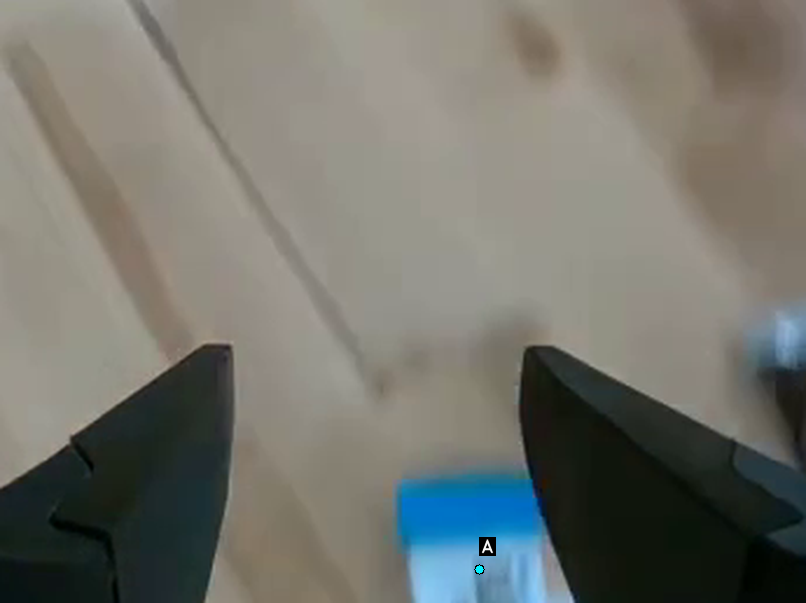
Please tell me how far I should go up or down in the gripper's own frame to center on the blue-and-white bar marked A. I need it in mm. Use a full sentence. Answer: In the gripper's frame, the blue-and-white bar marked A sits relative to its pointing line, up or down, at 68 mm down.
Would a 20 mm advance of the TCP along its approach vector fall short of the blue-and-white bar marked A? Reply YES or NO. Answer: YES
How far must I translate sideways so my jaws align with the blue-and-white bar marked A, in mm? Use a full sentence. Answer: The arm's lateral step to align the jaws with the blue-and-white bar marked A is 24 mm right.
